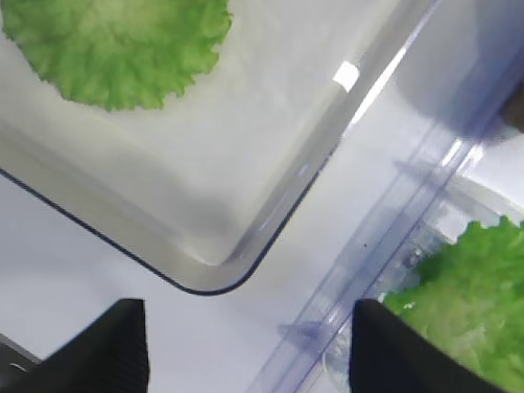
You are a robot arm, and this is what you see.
Distance from the claw tips to the lettuce at pixel [119, 47] is estimated at 179 millimeters.
